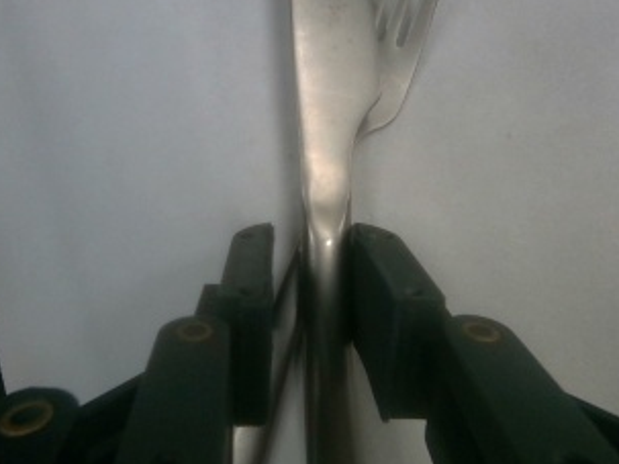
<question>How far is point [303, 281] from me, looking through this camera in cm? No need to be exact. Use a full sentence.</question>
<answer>Point [303, 281] appears at a camera distance of 9 centimetres.</answer>
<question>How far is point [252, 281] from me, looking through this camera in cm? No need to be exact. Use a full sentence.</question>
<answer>Point [252, 281] appears at a camera distance of 8 centimetres.</answer>
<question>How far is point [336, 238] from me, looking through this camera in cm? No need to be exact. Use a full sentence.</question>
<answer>Point [336, 238] appears at a camera distance of 9 centimetres.</answer>
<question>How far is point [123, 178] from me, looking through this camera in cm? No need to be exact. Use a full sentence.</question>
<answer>Point [123, 178] appears at a camera distance of 12 centimetres.</answer>
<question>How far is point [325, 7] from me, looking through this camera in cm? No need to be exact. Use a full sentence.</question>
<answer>Point [325, 7] appears at a camera distance of 10 centimetres.</answer>
